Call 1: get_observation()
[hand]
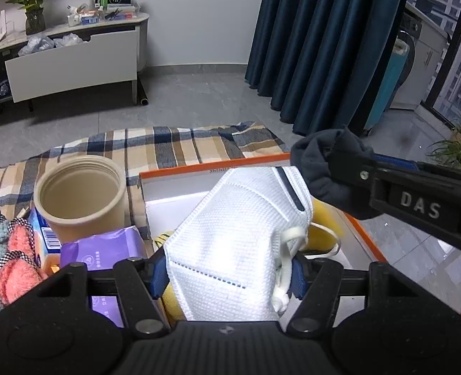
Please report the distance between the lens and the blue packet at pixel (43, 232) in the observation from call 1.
0.224 m
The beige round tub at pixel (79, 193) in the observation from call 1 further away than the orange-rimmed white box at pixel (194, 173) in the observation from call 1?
no
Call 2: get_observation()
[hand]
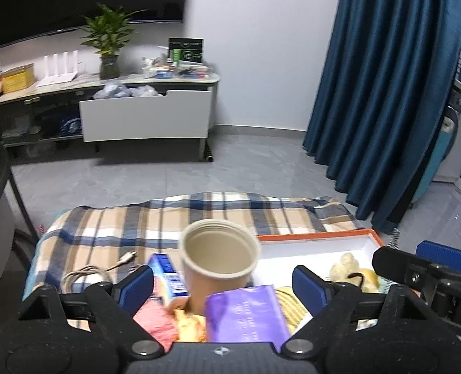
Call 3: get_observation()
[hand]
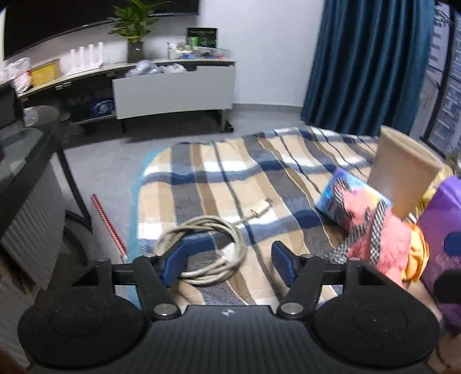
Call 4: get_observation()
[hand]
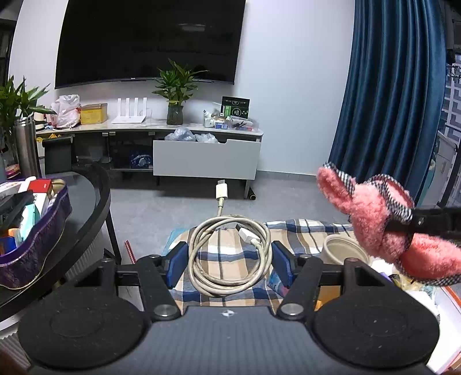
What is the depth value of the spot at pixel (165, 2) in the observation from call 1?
1.238 m
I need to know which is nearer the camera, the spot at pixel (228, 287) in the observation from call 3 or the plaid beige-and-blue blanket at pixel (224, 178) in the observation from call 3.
the spot at pixel (228, 287) in the observation from call 3
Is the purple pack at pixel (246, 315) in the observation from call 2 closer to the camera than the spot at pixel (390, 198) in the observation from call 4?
no
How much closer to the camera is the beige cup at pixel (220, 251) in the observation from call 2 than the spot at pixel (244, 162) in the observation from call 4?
0.932 m
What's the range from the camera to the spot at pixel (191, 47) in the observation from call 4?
1.212 m
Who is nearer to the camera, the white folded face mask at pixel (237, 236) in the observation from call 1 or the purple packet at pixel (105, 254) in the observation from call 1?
the white folded face mask
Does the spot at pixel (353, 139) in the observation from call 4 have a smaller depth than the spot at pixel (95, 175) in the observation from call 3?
no
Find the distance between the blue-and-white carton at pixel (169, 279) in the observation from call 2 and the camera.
0.289 m
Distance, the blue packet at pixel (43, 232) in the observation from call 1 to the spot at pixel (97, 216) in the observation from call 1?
0.099 m
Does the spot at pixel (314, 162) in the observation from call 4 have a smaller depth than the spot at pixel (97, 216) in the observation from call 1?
no
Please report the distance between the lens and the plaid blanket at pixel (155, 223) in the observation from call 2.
0.435 m
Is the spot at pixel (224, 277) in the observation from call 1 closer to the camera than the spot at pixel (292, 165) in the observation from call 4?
yes
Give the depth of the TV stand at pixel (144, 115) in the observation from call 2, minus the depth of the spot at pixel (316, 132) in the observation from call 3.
0.723 m
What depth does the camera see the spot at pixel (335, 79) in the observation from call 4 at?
1.478 m
